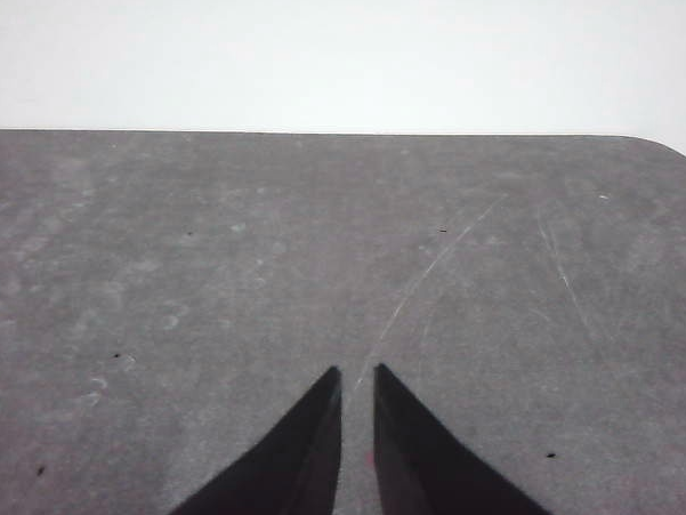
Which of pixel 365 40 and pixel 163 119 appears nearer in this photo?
pixel 365 40

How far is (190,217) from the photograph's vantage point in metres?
0.48

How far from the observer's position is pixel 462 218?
19.13 inches

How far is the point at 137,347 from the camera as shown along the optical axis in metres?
0.32

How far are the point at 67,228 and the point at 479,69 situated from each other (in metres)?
0.50

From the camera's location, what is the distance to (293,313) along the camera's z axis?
0.36 m

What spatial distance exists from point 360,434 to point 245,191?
12.93 inches

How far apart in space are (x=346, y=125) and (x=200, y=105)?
0.19 meters

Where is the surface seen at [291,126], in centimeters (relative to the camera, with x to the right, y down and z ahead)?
(-6.8, -17.4, 68.4)

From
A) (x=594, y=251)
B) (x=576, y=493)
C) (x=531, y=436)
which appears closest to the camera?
(x=576, y=493)

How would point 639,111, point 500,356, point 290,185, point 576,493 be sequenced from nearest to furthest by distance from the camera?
point 576,493 → point 500,356 → point 290,185 → point 639,111

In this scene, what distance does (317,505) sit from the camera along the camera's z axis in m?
0.09

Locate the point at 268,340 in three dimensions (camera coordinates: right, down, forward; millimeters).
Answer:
(-48, 54, 332)

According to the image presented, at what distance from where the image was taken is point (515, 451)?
0.854ft

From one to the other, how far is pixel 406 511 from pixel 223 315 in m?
0.28

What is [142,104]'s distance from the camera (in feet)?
2.20

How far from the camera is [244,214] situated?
48.7cm

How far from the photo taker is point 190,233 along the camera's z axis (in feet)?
1.48

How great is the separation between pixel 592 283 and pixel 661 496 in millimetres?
187

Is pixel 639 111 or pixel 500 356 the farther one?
pixel 639 111

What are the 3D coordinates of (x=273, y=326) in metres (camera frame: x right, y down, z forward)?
(-0.046, 0.046, 0.344)

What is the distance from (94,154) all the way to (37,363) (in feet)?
1.22
